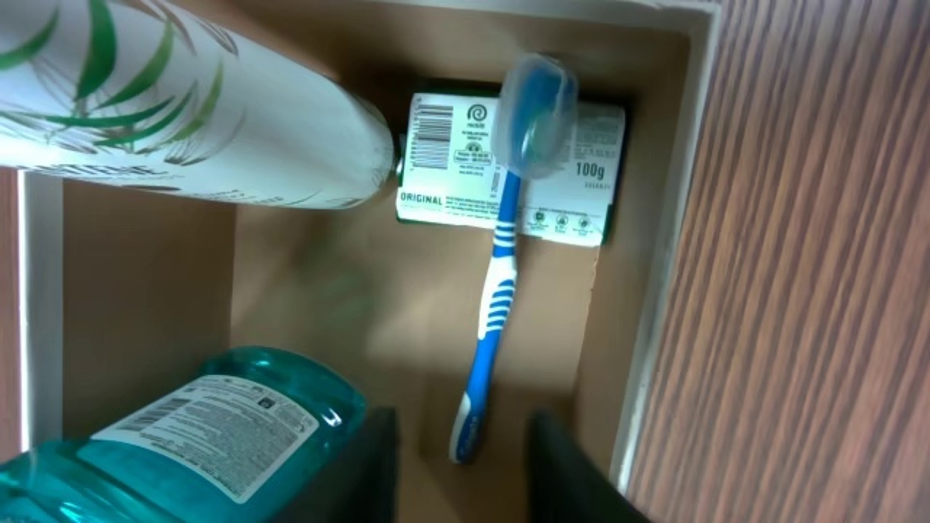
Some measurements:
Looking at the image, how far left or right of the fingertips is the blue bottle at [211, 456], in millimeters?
82 millimeters to the left or so.
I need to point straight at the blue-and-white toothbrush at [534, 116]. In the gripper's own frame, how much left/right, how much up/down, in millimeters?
Go 22 millimeters to the right and 48 millimeters up.
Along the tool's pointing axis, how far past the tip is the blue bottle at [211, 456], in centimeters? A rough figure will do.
4 centimeters from the fingertips.
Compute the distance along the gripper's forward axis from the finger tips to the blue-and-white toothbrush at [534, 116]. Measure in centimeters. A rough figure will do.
About 8 centimeters.
